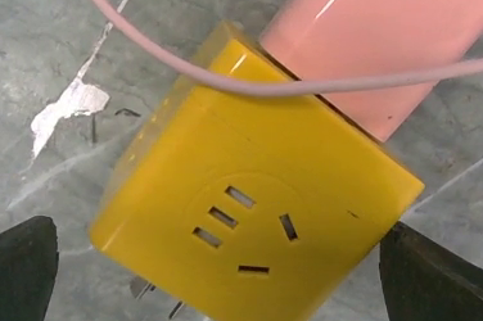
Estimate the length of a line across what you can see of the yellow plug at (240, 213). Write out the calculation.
Physical size ≈ 5.8 cm
Edge pixels: (177, 298), (324, 103)
Size in the image = sqrt((324 - 177)^2 + (298 - 103)^2) = 244 px
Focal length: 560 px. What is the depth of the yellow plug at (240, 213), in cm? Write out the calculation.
Depth = focal length * physical size / size in the image = 560 * 5.8 / 244 = 13.3 cm
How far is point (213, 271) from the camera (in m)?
0.134
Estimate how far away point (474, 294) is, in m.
0.090
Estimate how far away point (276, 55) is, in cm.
13.1
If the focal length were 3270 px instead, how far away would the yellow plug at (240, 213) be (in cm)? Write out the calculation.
Depth = focal length * physical size / size in the image = 3270 * 5.8 / 244 = 77.7 cm
